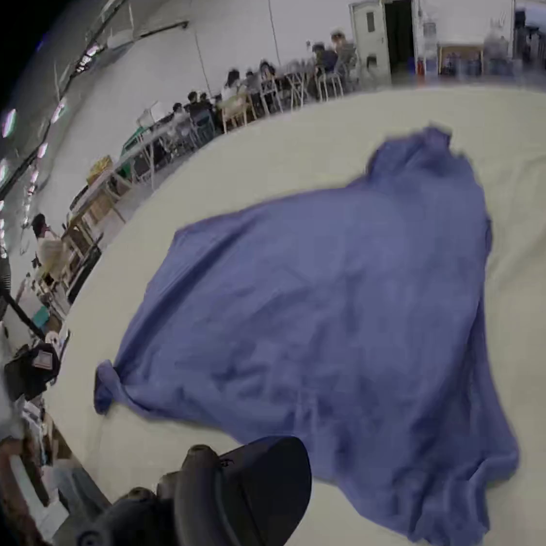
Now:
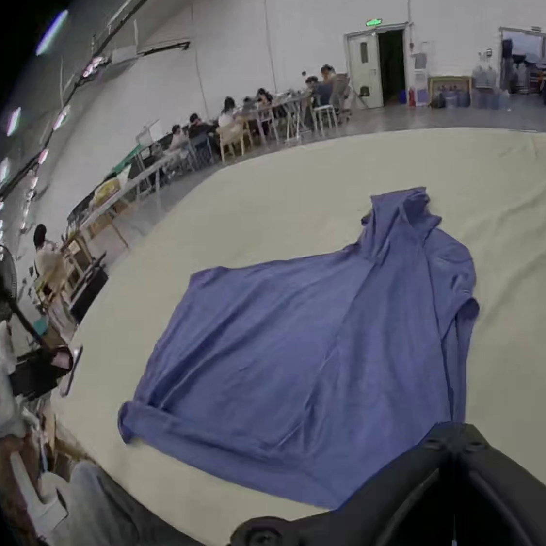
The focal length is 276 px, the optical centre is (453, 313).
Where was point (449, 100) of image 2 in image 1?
[460, 69]
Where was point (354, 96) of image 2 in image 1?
[361, 65]
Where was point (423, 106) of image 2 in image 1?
[432, 75]
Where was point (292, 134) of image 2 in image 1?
[296, 105]
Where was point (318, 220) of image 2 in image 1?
[316, 170]
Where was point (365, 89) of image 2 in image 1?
[372, 58]
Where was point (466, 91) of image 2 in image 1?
[477, 59]
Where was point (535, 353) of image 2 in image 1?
out of view
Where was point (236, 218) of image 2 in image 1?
[230, 178]
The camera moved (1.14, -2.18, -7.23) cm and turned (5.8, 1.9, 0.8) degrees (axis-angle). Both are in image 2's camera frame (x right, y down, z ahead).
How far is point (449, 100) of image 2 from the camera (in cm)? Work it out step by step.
Same point in image 1: (460, 69)
Lens distortion: too large to triangulate
Depth ≈ 493.9 cm
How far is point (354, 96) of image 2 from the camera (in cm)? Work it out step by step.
Same point in image 1: (361, 65)
Lens distortion: too large to triangulate
Depth ≈ 470.7 cm
